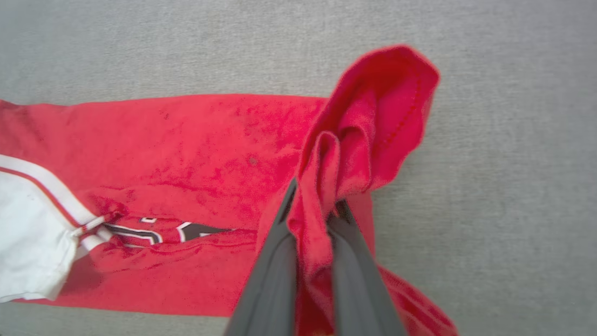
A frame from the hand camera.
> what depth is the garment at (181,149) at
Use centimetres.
roughly 19.8 centimetres
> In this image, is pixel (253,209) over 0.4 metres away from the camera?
no
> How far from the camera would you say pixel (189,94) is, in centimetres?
roughly 22.1 centimetres
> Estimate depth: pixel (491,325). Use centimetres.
roughly 14.5 centimetres
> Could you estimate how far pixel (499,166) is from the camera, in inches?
roughly 6.3 inches
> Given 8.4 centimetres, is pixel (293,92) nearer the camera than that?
no
